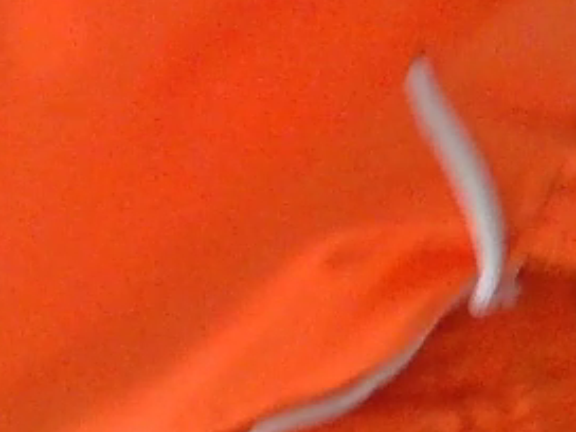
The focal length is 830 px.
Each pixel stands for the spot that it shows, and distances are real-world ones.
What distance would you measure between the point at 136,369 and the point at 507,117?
13.4cm

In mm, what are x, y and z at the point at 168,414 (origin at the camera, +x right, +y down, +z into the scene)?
(-36, 59, 244)

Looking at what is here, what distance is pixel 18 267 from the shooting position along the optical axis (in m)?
0.327

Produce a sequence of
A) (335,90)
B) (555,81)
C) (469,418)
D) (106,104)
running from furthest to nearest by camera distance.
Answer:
1. (106,104)
2. (335,90)
3. (469,418)
4. (555,81)

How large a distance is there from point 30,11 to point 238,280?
0.559 ft

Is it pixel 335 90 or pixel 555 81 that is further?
pixel 335 90

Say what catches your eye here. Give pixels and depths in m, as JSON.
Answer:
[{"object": "orange shorts", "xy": [214, 142], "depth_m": 0.296}, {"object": "white drawstring", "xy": [458, 174], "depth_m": 0.192}]

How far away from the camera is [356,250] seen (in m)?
0.205

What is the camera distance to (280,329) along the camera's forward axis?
22.1cm

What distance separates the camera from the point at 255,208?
28.3 cm

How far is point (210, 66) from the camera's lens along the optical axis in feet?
0.982

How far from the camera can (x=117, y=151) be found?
1.034 feet

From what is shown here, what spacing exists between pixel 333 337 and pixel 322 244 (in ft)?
0.089

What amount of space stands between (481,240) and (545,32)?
0.182ft

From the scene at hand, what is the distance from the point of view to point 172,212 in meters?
0.302

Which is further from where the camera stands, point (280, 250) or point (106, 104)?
point (106, 104)

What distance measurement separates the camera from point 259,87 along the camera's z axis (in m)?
0.290

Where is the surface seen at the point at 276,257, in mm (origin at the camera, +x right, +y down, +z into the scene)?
(-3, 11, 217)
